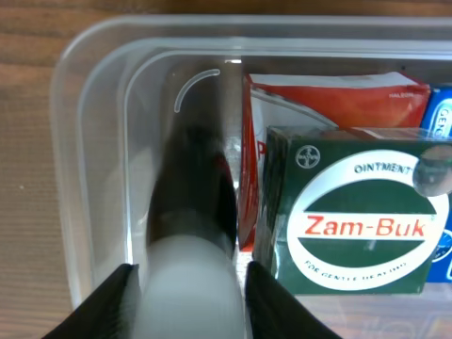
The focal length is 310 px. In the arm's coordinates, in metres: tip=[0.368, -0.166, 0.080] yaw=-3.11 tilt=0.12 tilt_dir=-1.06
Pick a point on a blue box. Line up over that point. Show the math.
Blue box: pixel (451, 118)
Spot straight below the gripper: (190, 175)
Gap right in the picture: about 0.107 m
Gap up in the picture: about 0.043 m
Picture right, in the arm's axes = (cos(yaw), sin(yaw)) = (cos(-3.11), sin(-3.11)) = (-1.000, -0.032)
Picture up, in the arm's axes = (-sin(yaw), cos(yaw)) = (0.032, -1.000)
Move = gap right * picture right + gap up * picture up = 0.107 * (-1.000, -0.032) + 0.043 * (0.032, -1.000) = (-0.106, -0.046) m
Target = tip + move = (0.368, -0.166) + (-0.106, -0.046) = (0.262, -0.212) m
Length of the move = sqrt((-0.106)^2 + (-0.046)^2) = 0.116 m
Lined up before the move (within 0.02 m)? 0.116 >= 0.02, so no
